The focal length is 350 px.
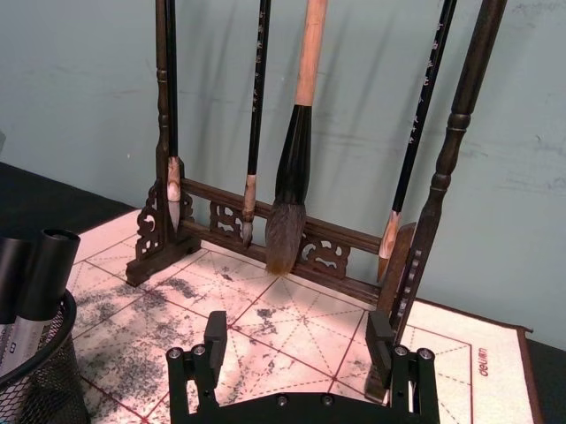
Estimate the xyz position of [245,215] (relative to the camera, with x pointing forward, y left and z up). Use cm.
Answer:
(30.7, 3.1, -0.3)

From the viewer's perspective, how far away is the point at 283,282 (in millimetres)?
385

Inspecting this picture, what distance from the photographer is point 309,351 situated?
0.977ft

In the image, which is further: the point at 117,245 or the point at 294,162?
the point at 117,245

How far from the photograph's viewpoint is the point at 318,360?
0.290 metres

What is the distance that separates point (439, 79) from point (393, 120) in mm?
54

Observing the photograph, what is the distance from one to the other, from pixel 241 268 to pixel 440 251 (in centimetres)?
21.7

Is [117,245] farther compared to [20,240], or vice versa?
[117,245]

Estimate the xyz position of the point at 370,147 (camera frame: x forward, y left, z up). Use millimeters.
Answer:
(363, -93, 67)

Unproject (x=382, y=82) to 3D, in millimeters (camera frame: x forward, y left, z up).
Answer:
(337, -99, 126)

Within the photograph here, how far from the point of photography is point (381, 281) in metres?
0.271

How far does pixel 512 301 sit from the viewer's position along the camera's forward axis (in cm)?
34.9

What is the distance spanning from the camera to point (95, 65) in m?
0.486

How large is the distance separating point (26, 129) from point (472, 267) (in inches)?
27.91

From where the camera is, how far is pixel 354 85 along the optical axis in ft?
1.146

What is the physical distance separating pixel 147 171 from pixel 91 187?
0.132 meters

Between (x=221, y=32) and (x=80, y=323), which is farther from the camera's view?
(x=221, y=32)

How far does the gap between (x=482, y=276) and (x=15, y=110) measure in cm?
74.4

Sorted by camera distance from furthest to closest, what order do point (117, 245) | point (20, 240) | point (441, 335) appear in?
point (117, 245)
point (441, 335)
point (20, 240)

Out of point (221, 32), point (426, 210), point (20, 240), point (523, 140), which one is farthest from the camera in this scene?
point (221, 32)

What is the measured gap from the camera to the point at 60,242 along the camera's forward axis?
18.5 cm

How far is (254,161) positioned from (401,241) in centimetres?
13.2

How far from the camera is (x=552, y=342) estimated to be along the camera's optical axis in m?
0.344
